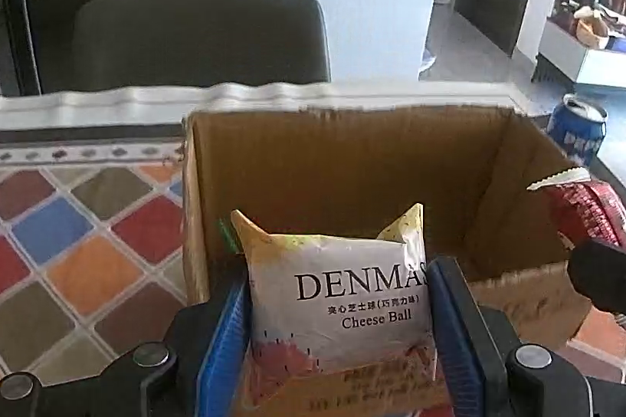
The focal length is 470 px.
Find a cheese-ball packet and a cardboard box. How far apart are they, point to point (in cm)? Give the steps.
Cheese-ball packet: at (335, 303), depth ≈ 10.4 cm
Cardboard box: at (297, 171), depth ≈ 31.1 cm
Offset across the image ≈ 3.4 cm
Depth offset = 31.1 - 10.4 = 20.7 cm
Total distance = sqrt(offset across the image^2 + depth offset^2) = sqrt(3.4^2 + 20.7^2) = 21.0 cm
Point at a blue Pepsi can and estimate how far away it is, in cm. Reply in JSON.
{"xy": [578, 123], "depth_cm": 43.4}
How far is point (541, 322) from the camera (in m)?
0.231
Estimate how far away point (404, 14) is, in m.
1.447
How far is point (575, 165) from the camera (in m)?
0.277
